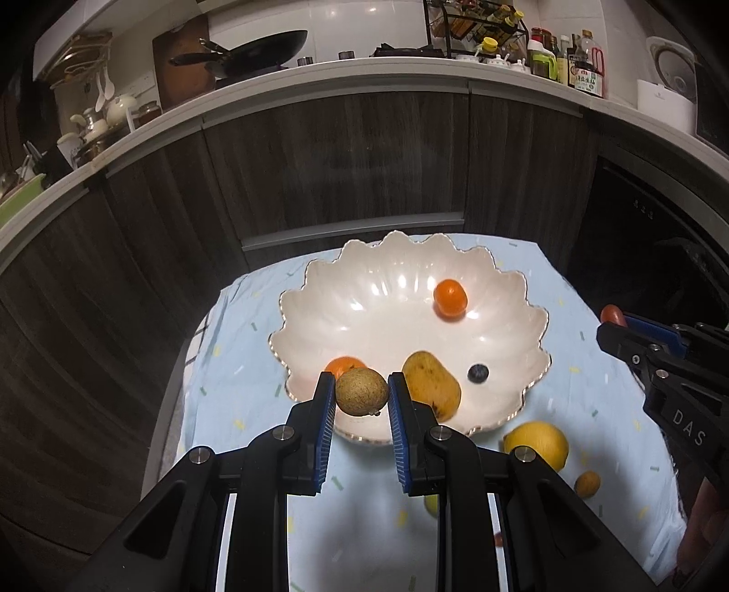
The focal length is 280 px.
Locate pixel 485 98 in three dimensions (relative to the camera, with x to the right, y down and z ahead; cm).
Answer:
(27.2, -46.8, 44.5)

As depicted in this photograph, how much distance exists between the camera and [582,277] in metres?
0.678

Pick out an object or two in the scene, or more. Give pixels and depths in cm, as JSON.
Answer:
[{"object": "dark berry", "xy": [477, 372], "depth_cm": 26.7}, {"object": "small round brown fruit", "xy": [362, 392], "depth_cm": 11.1}]

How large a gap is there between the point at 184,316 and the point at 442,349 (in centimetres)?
87.3

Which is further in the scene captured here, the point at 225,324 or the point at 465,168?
the point at 465,168

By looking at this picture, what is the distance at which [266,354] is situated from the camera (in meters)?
0.328

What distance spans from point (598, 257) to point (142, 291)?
138.0cm

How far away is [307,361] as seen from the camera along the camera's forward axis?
0.283 meters

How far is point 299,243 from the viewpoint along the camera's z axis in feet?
2.259

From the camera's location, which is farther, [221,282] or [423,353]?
[221,282]

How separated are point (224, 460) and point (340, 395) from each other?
2.22 inches

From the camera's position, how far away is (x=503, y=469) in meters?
0.062

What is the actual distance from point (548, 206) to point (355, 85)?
1.983ft

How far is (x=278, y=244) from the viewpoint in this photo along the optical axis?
68.4 centimetres

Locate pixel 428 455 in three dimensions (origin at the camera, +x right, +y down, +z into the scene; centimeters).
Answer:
(1.9, 4.1, 7.1)

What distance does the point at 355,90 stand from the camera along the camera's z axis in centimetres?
44.1

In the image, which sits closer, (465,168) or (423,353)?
(423,353)

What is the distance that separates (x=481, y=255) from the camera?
0.332 meters
